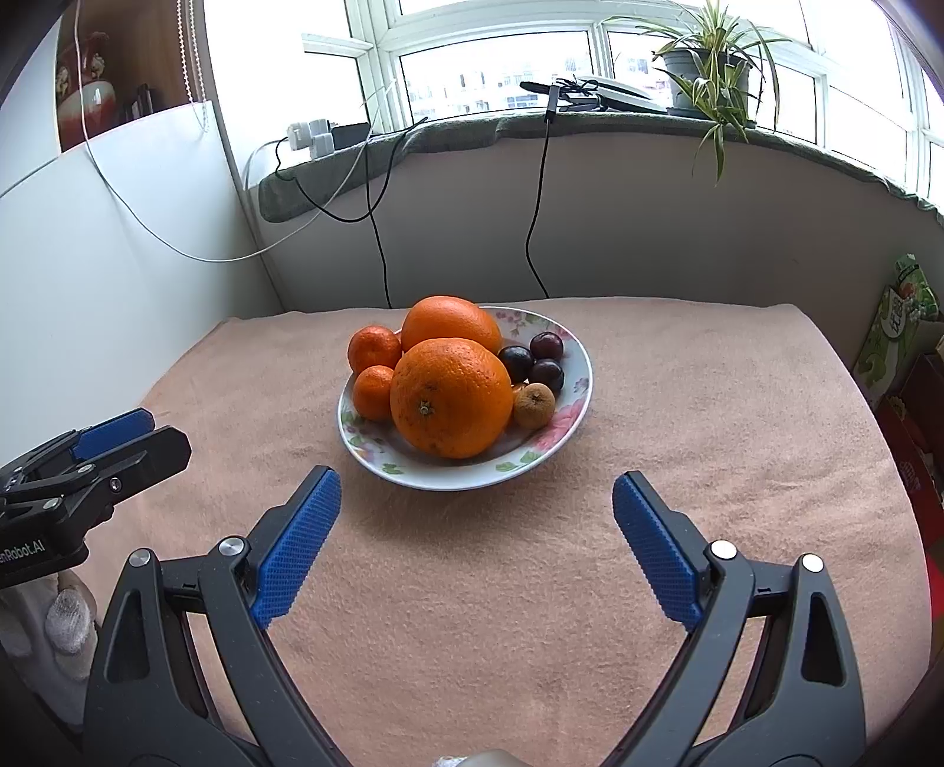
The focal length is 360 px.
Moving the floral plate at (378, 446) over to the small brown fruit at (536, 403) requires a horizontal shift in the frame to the right.
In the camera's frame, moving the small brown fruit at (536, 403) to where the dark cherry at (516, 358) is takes 0.7 centimeters to the left, 2.8 centimeters up and 3.7 centimeters forward.
